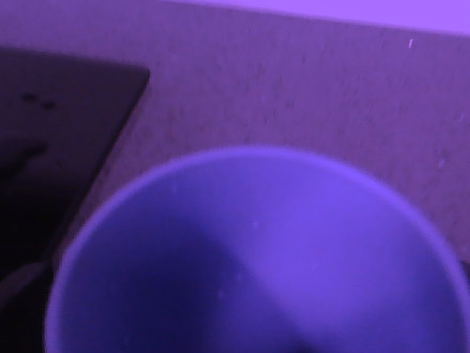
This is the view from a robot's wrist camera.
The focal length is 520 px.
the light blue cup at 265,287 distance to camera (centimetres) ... 12
